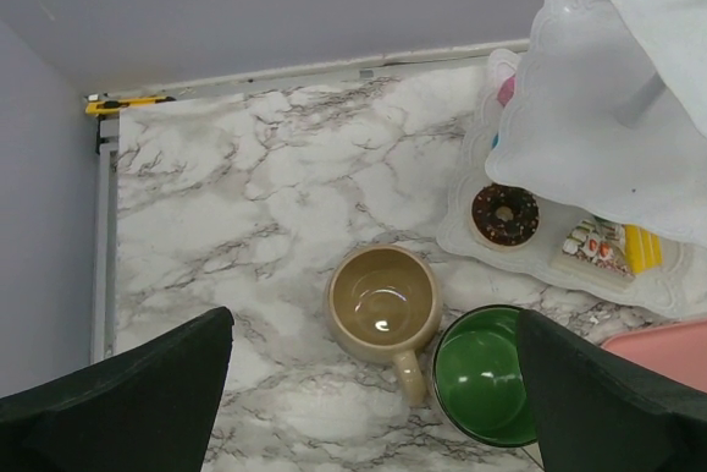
1. If the photo is trimmed a little at a time from the top, which of the chocolate donut at (x=506, y=213) or the beige mug at (x=384, y=302) gets cut off first?
the chocolate donut
2. If you cut the photo vertically between the beige mug at (x=384, y=302) and the chocolate donut at (x=506, y=213), would the chocolate donut at (x=506, y=213) be on the left-hand piece?
no
3. Keeping the chocolate donut at (x=506, y=213) visible while masking the beige mug at (x=384, y=302), from which side of the image should a card slide in: left or right?
left
